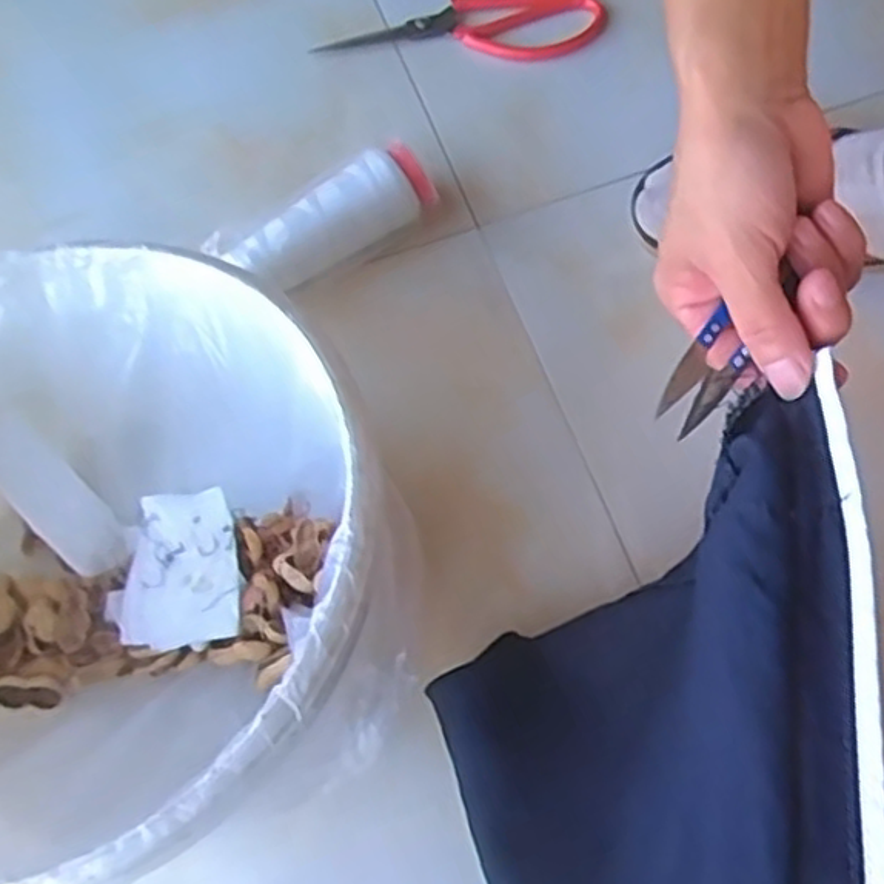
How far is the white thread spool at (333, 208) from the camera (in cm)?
52.1
